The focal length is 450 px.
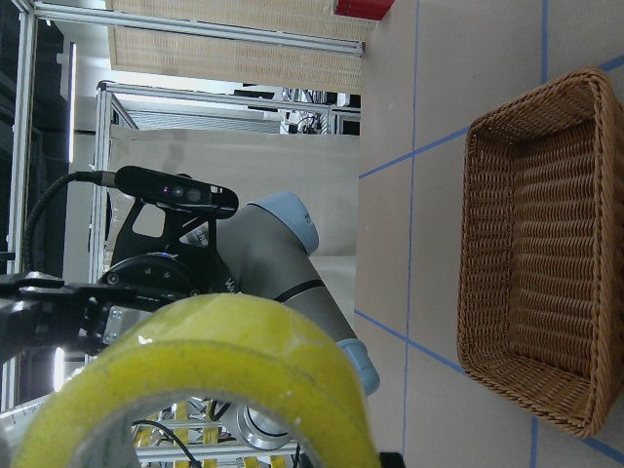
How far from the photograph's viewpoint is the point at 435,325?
0.83 meters

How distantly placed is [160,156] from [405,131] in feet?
3.60

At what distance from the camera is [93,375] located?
0.12 metres

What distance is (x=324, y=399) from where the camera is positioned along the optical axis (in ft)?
0.40

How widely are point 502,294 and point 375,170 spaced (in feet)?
2.18

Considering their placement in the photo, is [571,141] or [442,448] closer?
[571,141]

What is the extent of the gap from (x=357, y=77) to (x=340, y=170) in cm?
37.7

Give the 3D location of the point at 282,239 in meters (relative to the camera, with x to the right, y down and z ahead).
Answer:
(-0.029, 0.007, 0.431)

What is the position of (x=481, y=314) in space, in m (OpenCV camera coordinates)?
(0.223, 0.109, 0.595)

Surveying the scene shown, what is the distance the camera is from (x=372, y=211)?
3.972 ft

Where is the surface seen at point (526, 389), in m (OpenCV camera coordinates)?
(0.233, 0.172, 0.490)

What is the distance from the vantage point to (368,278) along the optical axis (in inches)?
48.51

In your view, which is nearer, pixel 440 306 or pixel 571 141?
pixel 571 141

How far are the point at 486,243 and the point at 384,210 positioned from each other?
531 millimetres

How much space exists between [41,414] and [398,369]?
0.94m

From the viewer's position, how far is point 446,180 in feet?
2.68

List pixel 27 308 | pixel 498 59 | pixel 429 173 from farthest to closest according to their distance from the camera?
pixel 429 173, pixel 498 59, pixel 27 308

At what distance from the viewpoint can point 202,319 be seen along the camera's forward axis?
133 millimetres

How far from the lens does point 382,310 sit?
110.9 centimetres

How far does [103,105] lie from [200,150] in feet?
1.33

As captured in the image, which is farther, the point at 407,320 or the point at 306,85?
the point at 306,85

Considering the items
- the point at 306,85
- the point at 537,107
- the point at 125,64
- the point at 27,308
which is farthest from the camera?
the point at 306,85

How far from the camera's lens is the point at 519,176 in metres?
0.59
